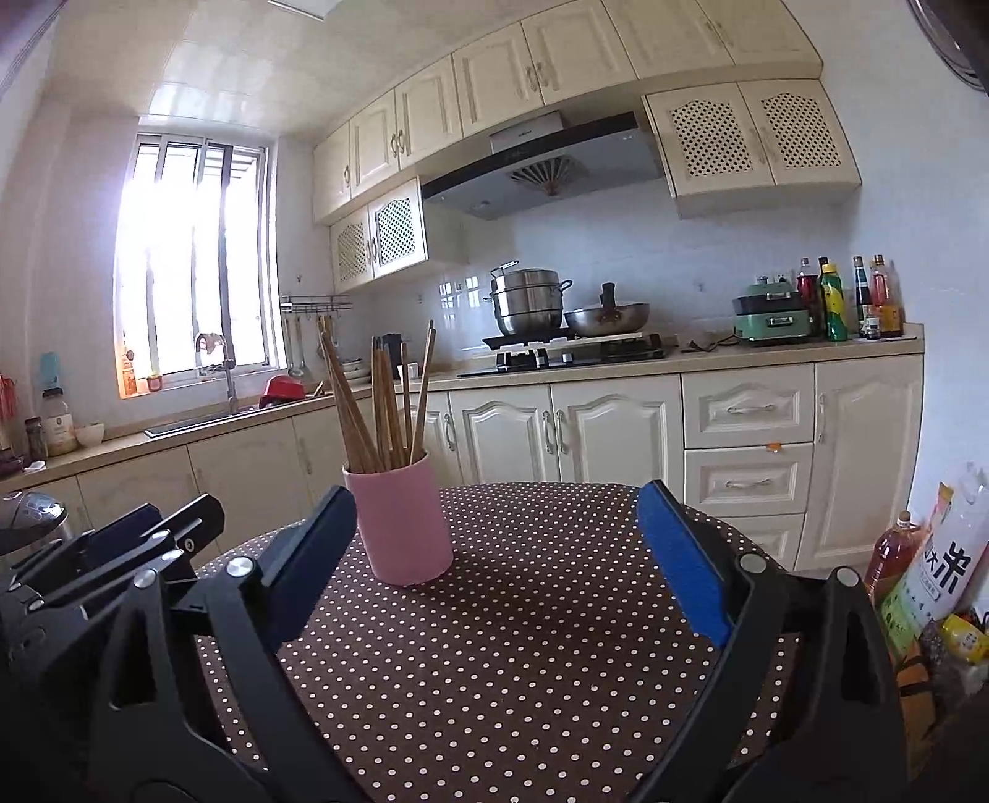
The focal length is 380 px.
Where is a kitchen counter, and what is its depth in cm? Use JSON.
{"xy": [773, 356], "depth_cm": 82.5}
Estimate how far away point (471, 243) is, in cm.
192.2
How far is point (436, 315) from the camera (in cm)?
212.1
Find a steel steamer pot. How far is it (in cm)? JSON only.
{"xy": [529, 300], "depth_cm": 142.4}
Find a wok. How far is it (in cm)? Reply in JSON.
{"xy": [609, 315], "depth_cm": 121.0}
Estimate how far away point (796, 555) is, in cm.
82.7
